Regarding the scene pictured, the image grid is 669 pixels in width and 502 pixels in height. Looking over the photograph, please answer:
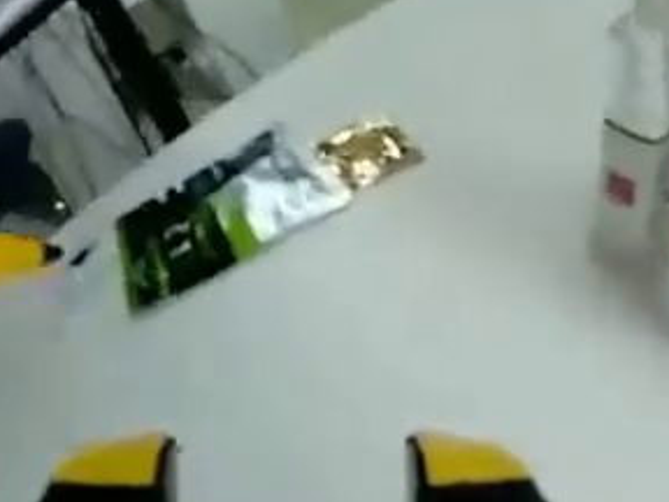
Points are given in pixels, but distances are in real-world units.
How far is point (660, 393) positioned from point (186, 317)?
0.257 metres

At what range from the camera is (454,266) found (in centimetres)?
25.2

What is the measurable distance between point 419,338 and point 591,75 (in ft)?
0.837

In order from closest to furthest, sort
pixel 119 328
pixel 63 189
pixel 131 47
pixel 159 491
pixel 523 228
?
pixel 159 491, pixel 523 228, pixel 119 328, pixel 131 47, pixel 63 189

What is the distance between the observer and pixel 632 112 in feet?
0.518

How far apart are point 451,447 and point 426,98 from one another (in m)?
0.306

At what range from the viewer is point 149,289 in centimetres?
30.2

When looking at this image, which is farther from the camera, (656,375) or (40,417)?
(40,417)

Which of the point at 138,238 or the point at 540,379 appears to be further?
the point at 138,238

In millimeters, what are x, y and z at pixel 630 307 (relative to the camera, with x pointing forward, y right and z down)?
(204, 144, 29)

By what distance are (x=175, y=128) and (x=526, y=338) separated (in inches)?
26.62

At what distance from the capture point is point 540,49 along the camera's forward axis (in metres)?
0.363

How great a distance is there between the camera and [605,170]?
18.9 cm

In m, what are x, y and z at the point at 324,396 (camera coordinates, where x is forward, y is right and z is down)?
(0.224, -0.004, 0.069)

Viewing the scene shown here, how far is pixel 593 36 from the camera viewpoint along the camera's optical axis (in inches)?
14.08

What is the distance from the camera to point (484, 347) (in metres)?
0.217

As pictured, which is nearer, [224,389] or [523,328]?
[523,328]

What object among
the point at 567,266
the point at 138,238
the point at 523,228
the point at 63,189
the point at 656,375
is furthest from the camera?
the point at 63,189

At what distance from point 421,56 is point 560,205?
21.4cm

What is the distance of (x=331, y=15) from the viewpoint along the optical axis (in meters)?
2.399

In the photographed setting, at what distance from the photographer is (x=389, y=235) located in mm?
279

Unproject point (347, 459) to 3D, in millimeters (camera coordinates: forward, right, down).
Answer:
(201, 7, 91)

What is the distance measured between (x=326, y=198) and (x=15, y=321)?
0.867ft
